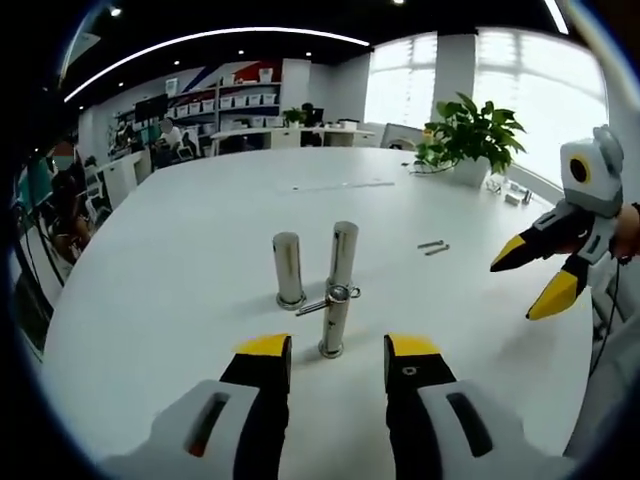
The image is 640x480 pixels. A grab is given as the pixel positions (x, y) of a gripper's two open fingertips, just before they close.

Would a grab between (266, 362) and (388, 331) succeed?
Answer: No

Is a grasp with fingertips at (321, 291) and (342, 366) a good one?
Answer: Yes

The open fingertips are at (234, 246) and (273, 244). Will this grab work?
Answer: No

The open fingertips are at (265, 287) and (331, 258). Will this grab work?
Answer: No

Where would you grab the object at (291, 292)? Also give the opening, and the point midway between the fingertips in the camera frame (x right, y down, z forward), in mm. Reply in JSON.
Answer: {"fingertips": [[260, 278], [314, 263]], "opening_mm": 46, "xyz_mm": [-35, 22, 164]}

